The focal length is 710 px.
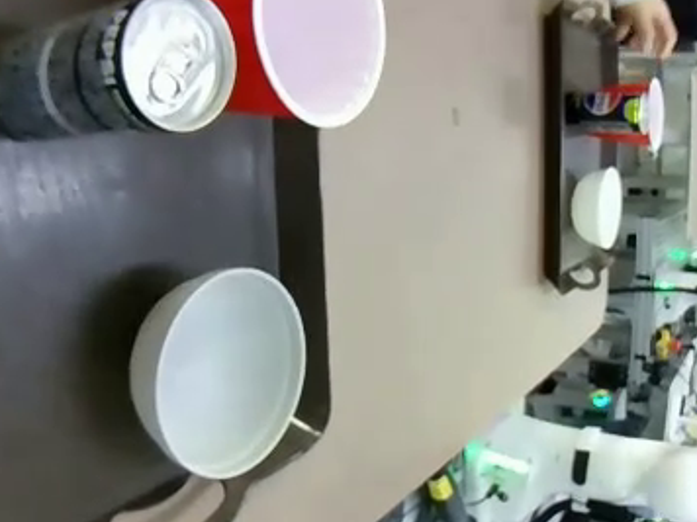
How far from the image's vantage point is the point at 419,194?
68.0cm

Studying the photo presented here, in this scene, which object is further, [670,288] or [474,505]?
[670,288]

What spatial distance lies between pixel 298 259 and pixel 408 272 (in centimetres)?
19.5

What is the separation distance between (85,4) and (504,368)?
67.9 cm

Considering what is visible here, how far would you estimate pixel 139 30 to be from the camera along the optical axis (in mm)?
247

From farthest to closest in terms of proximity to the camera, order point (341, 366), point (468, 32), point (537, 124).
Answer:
point (537, 124) → point (468, 32) → point (341, 366)

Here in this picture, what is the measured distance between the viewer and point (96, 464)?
39.8cm

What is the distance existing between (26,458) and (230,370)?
5.59 inches

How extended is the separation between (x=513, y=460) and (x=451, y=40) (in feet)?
2.220

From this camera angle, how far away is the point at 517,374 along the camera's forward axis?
908 mm

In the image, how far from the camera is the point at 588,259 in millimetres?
1033

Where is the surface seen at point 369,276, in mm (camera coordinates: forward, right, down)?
(630, 18, 14)

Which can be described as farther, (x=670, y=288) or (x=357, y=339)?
(x=670, y=288)

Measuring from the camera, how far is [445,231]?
28.77 inches

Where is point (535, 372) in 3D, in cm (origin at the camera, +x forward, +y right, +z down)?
(96.1, 26.1, 15.6)

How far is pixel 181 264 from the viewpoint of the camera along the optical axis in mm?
447

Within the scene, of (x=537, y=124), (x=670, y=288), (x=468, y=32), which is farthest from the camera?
(x=670, y=288)

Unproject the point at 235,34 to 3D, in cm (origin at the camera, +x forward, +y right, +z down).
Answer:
(29.9, -5.0, -9.9)

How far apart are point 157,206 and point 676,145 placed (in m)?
1.967

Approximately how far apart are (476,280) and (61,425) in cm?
52.6

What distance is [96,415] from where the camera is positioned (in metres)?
0.398

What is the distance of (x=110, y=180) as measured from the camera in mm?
390

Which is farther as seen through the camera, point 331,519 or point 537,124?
point 537,124
